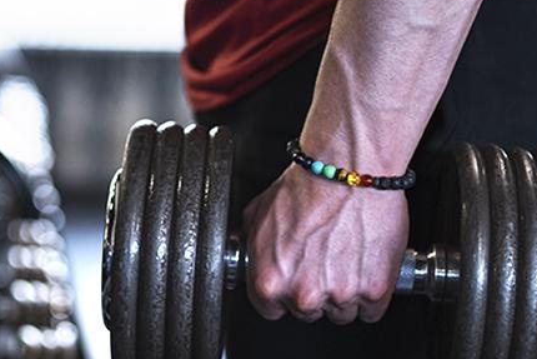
1. What distance is the dumbbell weight plate at [471, 283] from the camera at?
The range from the camera to the dumbbell weight plate at [471, 283] is 1.31 m.
2. Let me know the depth of the beaded bracelet.
The camera is separated from the beaded bracelet by 1.29 m.
3. How far away does the dumbbell chrome handle at [410, 273] sit from the point where this was shot?
The range from the camera to the dumbbell chrome handle at [410, 273] is 1.32 m.
4. Camera distance of point [532, 115]?
Looking through the camera, point [532, 115] is about 1.42 m away.
5. How far away does point [280, 13] sit from the point where this was shot?
The picture puts point [280, 13] at a depth of 1.43 m.
6. Could you tell me how far apart point [493, 209] and the dumbbell chrome handle at [410, 273] really are?
In the real scene, point [493, 209] and the dumbbell chrome handle at [410, 273] are separated by 0.06 m, point to point.
